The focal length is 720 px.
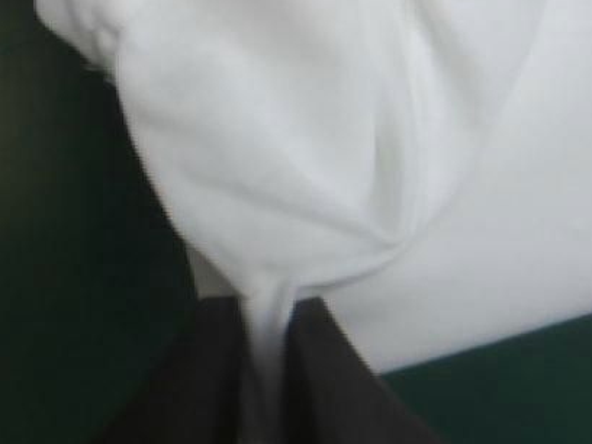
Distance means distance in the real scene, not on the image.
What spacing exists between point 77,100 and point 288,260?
2.64 inches

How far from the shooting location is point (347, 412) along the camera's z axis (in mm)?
84

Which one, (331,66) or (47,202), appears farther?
(47,202)

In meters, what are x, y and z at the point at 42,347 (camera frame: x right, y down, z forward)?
(-0.060, 0.030, 0.172)

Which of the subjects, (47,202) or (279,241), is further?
(47,202)

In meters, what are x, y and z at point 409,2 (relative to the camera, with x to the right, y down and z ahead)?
(0.019, -0.037, 0.120)

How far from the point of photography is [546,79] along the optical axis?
129mm

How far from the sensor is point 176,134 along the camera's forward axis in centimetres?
10.9

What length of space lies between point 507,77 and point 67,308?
0.110 metres

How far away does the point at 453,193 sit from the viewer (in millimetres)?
126

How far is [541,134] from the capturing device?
0.130 m

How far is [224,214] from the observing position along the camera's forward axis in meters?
0.113

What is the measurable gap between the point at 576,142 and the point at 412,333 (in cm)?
4.5

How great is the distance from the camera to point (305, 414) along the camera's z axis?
0.091 metres

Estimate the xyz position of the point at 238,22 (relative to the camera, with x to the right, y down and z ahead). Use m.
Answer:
(-0.009, -0.031, 0.108)

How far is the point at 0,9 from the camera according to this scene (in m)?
0.143

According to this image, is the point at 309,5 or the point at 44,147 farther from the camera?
the point at 44,147

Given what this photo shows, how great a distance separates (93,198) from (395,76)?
0.078 m

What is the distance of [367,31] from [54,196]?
83 mm

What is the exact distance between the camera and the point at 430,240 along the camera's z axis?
0.415ft
